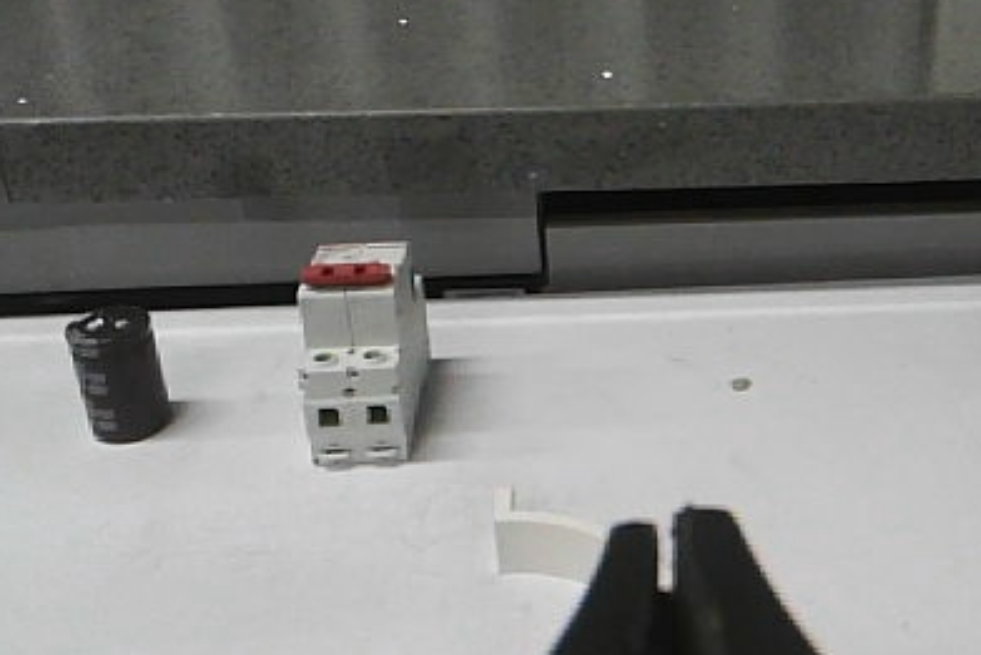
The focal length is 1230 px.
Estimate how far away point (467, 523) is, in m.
0.44
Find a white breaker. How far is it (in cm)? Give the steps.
Position in the image: (362, 304)
Opposite edges: (365, 244), (365, 463)
Apparent size = 463 - 244 = 219 px
Actual size ≈ 8.3 cm
Distance from the camera = focal length * actual size / apparent size = 1230 * 8.3 / 219 = 46.6 cm
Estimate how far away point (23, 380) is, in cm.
52.6
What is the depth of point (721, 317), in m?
0.57
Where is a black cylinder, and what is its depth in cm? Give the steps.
Position in the image: (111, 340)
Opposite edges: (103, 310), (139, 441)
Apparent size = sqrt((139 - 103)^2 + (441 - 310)^2) = 136 px
Actual size ≈ 5.2 cm
Distance from the camera = focal length * actual size / apparent size = 1230 * 5.2 / 136 = 47.0 cm
